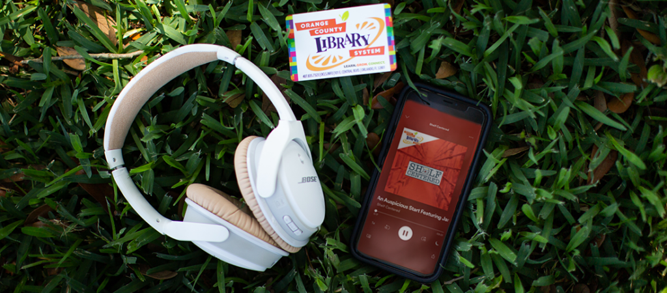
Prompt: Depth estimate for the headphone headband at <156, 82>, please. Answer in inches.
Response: approximately 12.1 inches

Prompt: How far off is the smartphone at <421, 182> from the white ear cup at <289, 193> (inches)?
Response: approximately 4.8 inches

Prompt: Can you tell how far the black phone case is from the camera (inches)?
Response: approximately 13.5 inches

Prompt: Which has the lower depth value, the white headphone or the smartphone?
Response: the white headphone

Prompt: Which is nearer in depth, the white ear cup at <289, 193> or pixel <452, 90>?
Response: the white ear cup at <289, 193>

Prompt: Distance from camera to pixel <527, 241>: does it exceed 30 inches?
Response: no

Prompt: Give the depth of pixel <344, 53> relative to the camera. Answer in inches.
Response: approximately 13.2 inches

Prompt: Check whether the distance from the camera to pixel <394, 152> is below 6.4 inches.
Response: no

